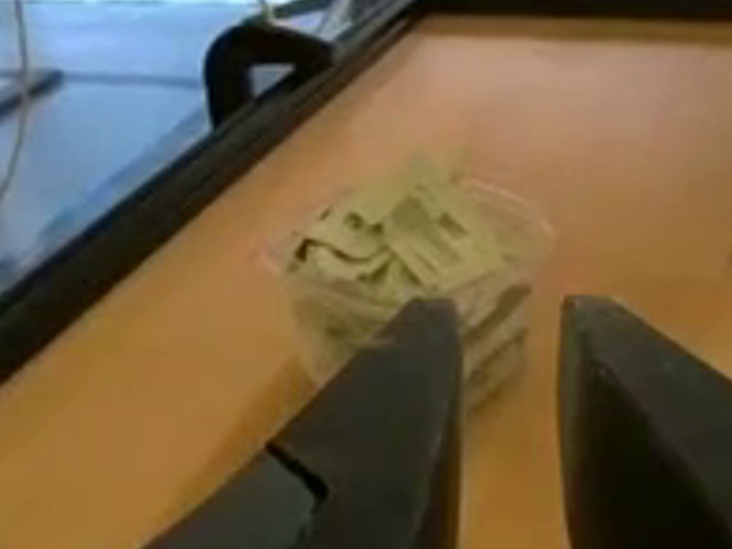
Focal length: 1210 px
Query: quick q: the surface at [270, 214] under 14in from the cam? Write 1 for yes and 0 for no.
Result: 0
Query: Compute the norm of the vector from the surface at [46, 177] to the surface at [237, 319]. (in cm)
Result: It's about 240.9cm.
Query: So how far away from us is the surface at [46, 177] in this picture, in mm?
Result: 2773mm.
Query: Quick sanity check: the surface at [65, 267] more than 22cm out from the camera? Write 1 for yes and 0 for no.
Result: 1
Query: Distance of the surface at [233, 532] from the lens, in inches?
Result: That's 2.6in.
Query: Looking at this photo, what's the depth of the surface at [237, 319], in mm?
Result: I'd say 478mm.
